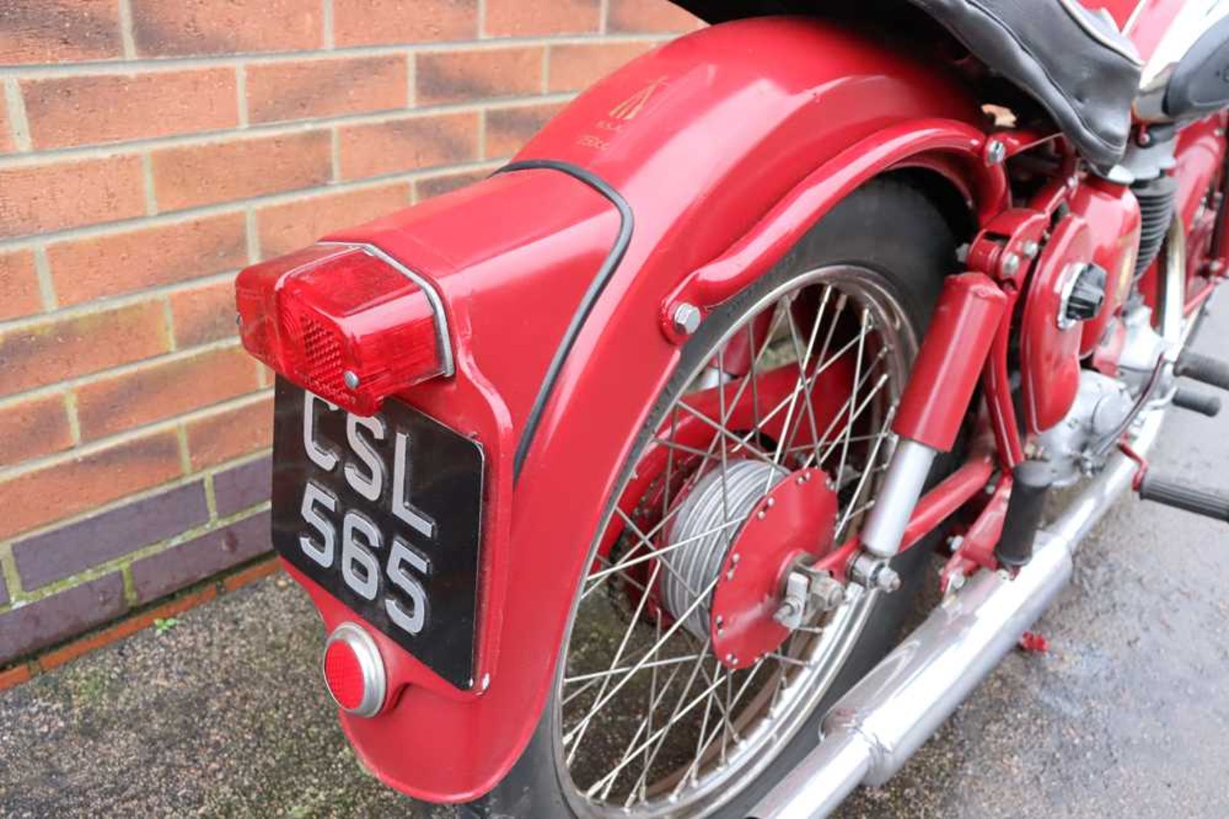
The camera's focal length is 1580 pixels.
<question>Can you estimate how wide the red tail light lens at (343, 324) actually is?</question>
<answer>approx. 9.2cm</answer>
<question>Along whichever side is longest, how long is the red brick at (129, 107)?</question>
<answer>approx. 19.2cm</answer>
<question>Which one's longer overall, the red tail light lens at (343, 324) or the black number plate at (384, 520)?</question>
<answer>the black number plate</answer>
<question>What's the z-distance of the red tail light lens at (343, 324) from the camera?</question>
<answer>approx. 92.2cm</answer>
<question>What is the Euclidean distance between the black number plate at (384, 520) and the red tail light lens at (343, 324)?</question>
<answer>approx. 17.6cm</answer>
